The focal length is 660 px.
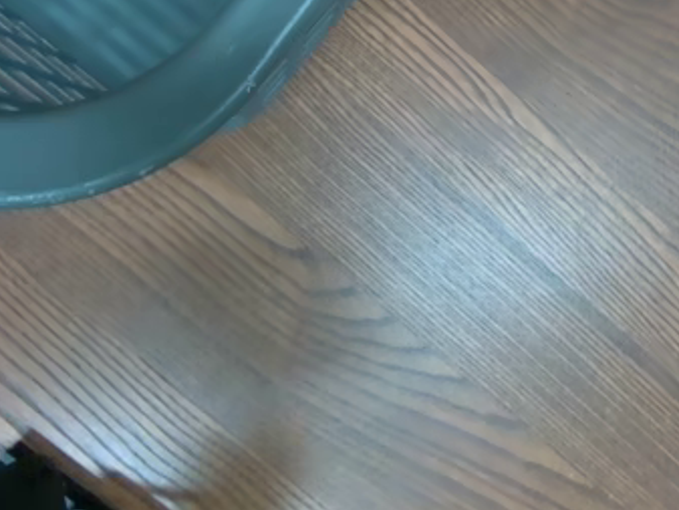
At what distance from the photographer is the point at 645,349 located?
1.391 feet

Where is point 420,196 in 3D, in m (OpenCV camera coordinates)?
(0.052, -0.037, 0.418)

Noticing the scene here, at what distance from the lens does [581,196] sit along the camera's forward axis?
0.42 m

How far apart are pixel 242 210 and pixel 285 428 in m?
0.14

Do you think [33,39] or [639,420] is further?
[639,420]

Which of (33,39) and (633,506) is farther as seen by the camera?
(633,506)

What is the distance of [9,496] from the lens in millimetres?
81

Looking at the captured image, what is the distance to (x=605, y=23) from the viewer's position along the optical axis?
0.42 m

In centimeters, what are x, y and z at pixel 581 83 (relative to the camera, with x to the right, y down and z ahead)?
(15.9, -11.2, 41.7)

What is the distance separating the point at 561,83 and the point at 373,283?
7.02 inches

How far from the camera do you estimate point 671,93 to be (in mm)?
418

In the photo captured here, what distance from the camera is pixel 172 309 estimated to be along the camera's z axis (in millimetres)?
419

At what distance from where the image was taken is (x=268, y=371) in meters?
0.42

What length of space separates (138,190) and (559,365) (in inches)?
11.52

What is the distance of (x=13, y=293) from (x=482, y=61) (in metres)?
0.33

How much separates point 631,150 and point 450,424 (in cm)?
21.7

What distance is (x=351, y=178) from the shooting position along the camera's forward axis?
1.367 ft

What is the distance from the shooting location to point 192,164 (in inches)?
16.41

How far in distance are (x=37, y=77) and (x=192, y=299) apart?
0.15m

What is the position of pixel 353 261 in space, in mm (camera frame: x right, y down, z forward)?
(10, 4, 419)
